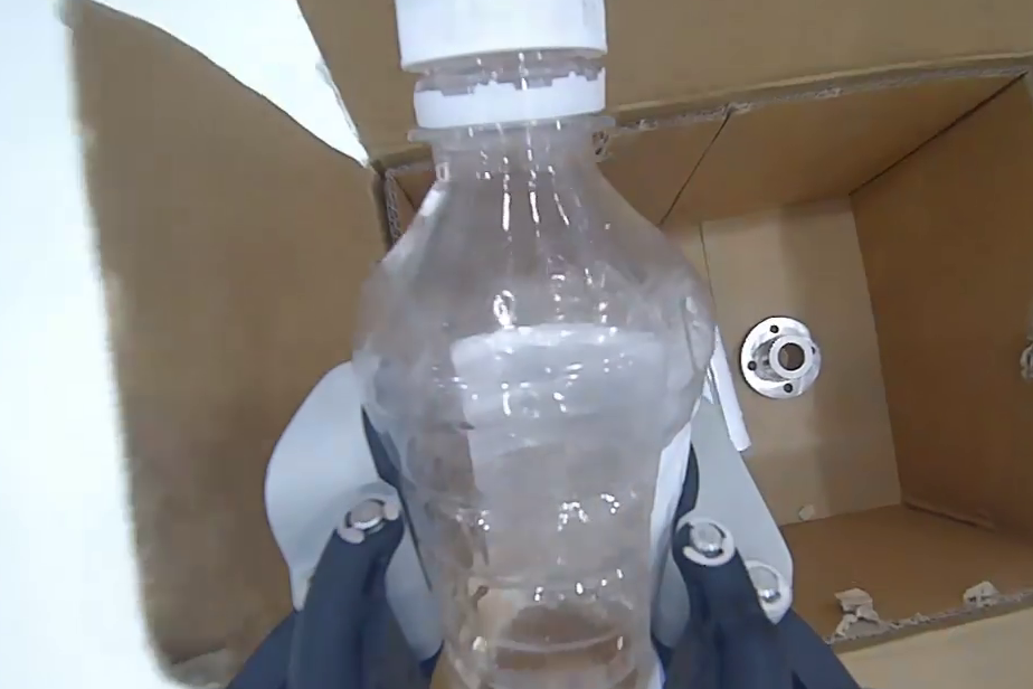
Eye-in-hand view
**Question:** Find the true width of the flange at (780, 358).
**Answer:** 5.8 cm.

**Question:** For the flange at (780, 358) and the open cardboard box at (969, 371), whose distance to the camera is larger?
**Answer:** The flange.

